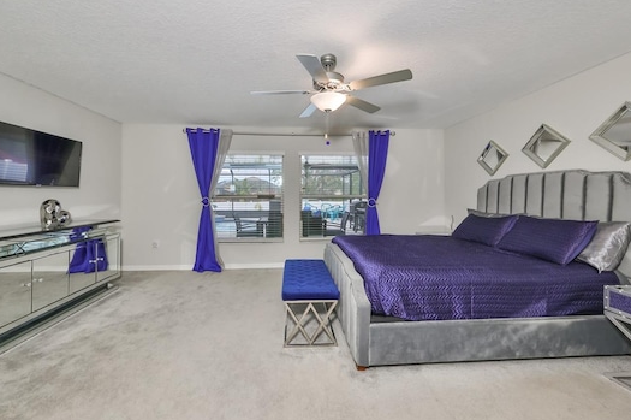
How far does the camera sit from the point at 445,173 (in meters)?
5.00

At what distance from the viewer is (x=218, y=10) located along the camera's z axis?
64.5 inches

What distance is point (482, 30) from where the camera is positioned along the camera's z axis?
1.96 meters

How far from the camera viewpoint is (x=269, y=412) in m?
1.69

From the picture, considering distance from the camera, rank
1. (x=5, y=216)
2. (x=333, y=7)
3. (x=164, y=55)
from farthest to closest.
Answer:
(x=5, y=216), (x=164, y=55), (x=333, y=7)

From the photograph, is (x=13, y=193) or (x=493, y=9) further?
(x=13, y=193)

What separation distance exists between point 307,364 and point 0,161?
3296 mm

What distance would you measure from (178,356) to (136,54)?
2.46 meters

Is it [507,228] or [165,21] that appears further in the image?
[507,228]

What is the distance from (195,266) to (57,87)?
292 cm

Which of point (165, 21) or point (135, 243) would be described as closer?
point (165, 21)

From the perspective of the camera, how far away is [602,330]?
2.27 metres

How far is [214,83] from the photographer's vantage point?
2780mm

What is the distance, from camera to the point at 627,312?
196 centimetres

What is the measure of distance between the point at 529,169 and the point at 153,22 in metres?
3.95

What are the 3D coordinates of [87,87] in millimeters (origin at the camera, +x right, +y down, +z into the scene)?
(-2516, -1355, 2854)

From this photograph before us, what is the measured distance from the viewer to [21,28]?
5.89 ft

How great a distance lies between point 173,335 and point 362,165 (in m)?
3.61

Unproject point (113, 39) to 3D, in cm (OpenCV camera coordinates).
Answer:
(-152, -129, 194)

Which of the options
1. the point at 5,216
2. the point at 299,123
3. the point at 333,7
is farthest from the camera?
the point at 299,123

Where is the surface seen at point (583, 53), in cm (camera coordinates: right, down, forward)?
(218, -129, 233)

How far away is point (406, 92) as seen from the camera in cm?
316

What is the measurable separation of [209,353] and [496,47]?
10.9ft
